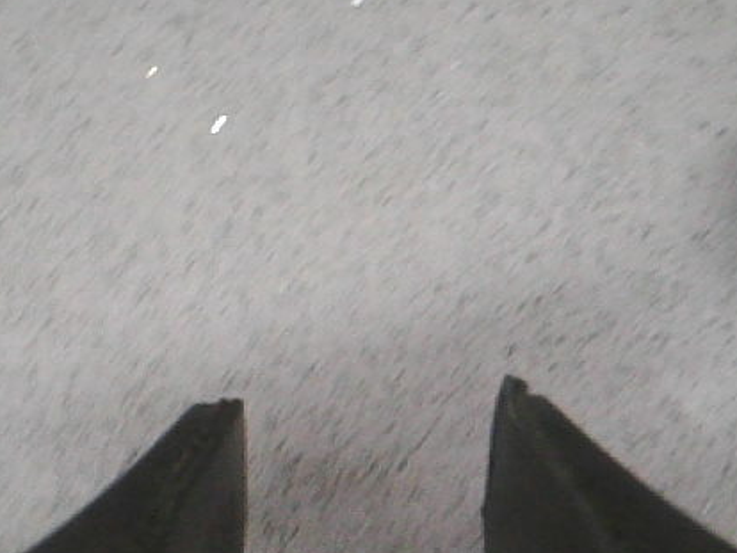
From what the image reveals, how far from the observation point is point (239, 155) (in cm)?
34.3

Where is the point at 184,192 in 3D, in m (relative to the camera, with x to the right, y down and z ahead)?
(-0.072, -0.033, 0.338)

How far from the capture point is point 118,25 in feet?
1.20

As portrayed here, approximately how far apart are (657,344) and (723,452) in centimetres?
4.2

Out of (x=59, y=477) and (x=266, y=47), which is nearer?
(x=59, y=477)

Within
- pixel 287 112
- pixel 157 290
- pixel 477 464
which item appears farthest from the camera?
pixel 287 112

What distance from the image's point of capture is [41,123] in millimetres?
349

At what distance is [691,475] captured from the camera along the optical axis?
30.0 centimetres

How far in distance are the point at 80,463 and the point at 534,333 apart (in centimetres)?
16.6

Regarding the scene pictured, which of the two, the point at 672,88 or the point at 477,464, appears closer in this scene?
the point at 477,464

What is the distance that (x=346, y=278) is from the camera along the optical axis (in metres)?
0.33

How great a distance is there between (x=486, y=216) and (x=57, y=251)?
16.3 centimetres

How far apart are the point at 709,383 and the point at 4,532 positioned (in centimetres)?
24.7

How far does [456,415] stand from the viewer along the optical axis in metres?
0.31

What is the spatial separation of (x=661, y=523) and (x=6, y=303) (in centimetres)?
28.9

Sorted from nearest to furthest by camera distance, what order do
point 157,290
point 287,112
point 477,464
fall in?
1. point 477,464
2. point 157,290
3. point 287,112

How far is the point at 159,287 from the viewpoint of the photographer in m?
0.33

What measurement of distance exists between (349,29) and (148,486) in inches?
11.75

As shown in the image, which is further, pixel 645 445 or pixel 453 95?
pixel 453 95

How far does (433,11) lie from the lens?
1.199ft

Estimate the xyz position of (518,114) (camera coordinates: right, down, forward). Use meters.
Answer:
(0.060, -0.065, 0.348)

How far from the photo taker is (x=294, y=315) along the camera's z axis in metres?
0.32

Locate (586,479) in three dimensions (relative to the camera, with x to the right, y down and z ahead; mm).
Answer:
(23, 21, 93)
